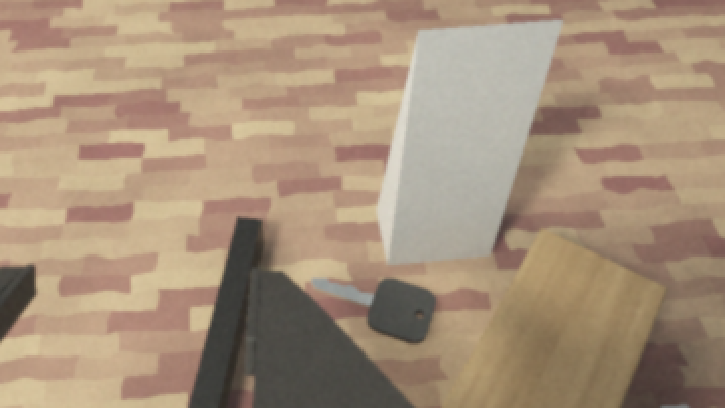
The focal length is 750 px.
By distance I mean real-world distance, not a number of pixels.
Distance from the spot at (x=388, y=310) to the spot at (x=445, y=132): 9.0 centimetres
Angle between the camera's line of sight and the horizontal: 53 deg
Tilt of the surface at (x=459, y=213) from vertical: 0 deg
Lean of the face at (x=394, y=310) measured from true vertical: 90 deg
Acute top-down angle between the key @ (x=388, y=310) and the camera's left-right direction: 18 deg
